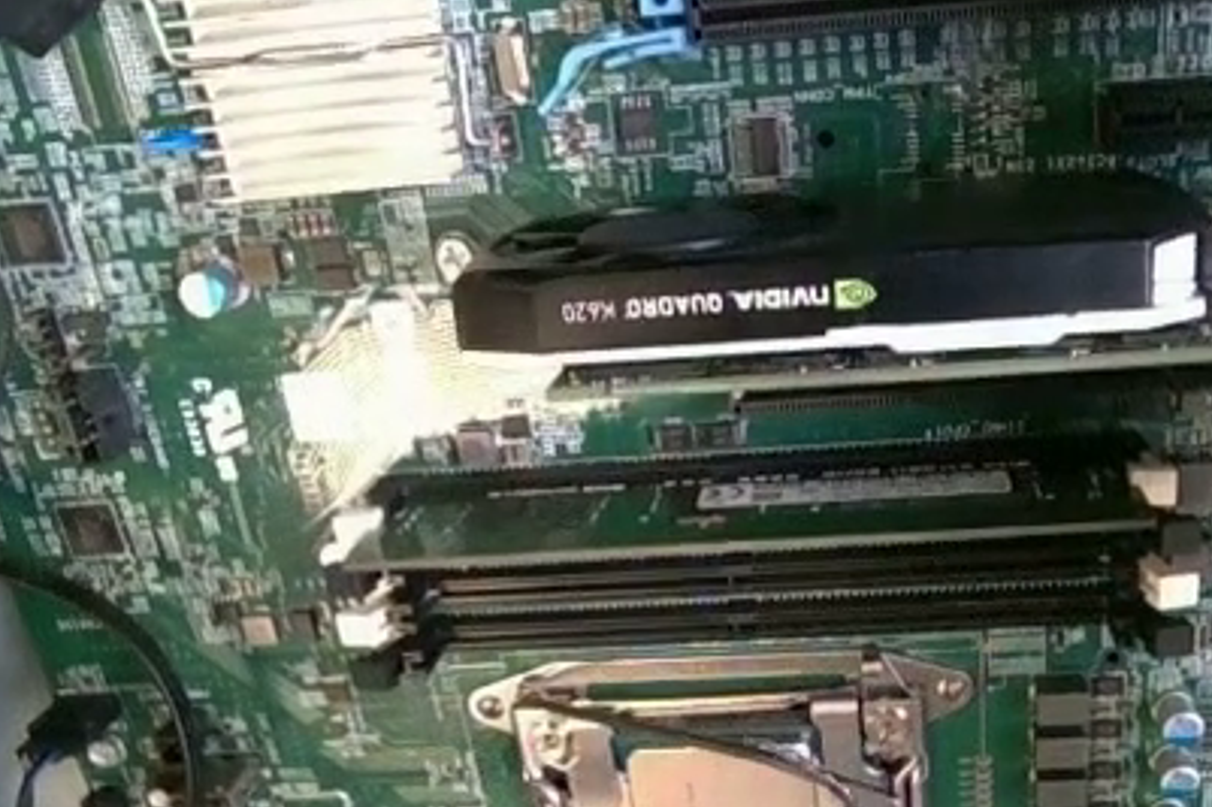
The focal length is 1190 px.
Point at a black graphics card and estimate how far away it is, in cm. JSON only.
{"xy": [953, 267], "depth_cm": 13.5}
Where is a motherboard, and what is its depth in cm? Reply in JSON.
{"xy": [1035, 596], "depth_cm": 22.6}
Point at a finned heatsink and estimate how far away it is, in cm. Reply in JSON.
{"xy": [297, 7], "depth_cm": 18.7}
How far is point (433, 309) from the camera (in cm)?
21.4
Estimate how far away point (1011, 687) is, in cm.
23.9
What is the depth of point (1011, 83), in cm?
19.3
